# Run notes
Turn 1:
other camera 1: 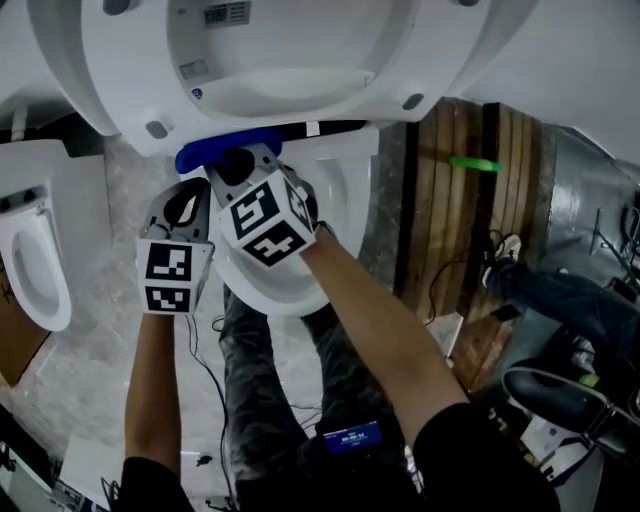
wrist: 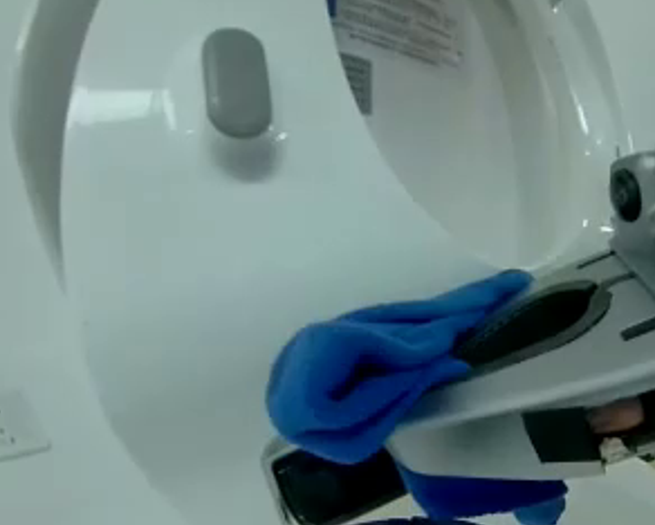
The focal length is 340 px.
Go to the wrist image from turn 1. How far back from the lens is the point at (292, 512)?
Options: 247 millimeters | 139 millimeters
139 millimeters
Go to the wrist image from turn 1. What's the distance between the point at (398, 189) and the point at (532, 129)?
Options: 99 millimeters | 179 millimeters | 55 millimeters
179 millimeters
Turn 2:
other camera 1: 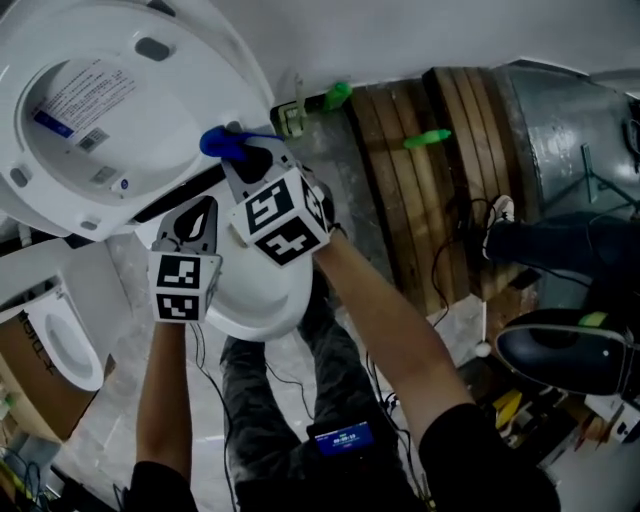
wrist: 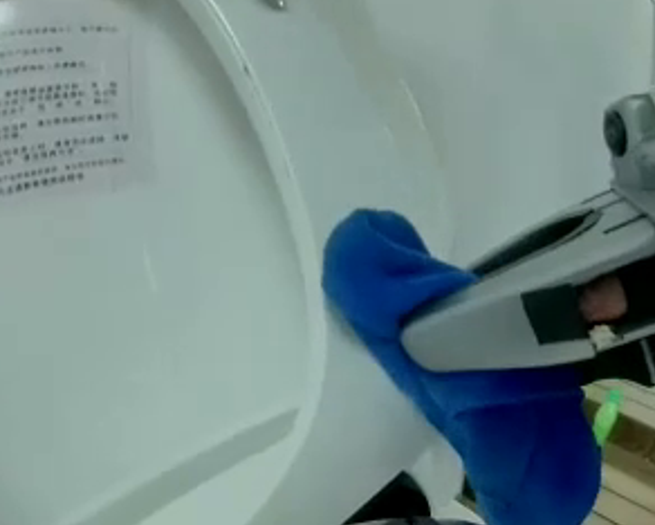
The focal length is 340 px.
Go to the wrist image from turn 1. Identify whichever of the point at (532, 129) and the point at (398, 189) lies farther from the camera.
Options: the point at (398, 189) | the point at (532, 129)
the point at (532, 129)
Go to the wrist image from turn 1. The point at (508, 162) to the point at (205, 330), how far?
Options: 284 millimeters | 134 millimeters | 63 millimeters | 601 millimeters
284 millimeters
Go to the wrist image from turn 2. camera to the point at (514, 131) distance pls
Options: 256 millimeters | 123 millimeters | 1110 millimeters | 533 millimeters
533 millimeters
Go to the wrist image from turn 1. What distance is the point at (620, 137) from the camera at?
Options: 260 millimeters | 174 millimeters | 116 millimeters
260 millimeters
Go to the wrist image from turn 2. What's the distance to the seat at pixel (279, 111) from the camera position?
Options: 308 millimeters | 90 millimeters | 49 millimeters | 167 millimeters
167 millimeters
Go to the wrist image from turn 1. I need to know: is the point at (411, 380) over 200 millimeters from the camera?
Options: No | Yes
No
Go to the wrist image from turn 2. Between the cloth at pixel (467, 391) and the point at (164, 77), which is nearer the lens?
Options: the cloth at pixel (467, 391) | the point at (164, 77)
the cloth at pixel (467, 391)
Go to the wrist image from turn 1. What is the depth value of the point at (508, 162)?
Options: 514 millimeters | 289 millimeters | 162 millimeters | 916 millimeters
289 millimeters
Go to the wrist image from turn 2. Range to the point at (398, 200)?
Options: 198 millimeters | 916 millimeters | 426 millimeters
198 millimeters
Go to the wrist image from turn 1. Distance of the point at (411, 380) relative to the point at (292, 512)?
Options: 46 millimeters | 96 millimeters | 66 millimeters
96 millimeters
